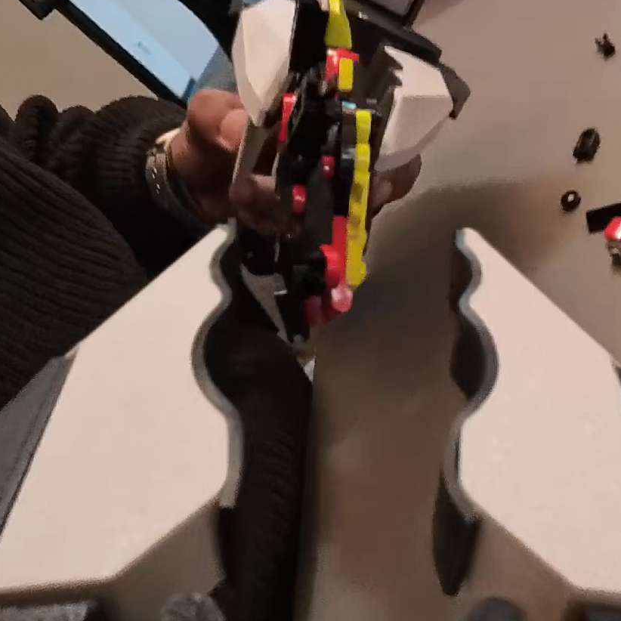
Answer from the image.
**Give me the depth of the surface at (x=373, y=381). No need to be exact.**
~27 cm.

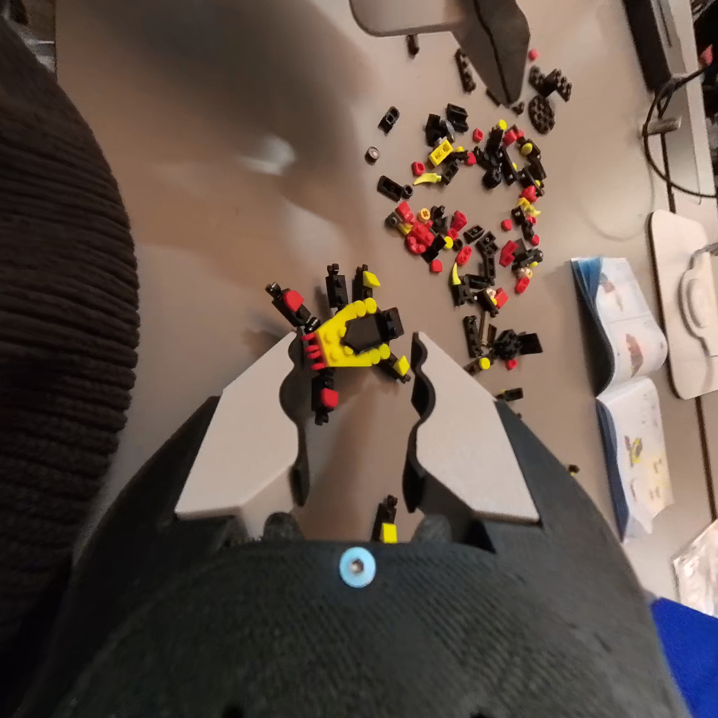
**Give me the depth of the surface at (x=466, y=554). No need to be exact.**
~5 cm.

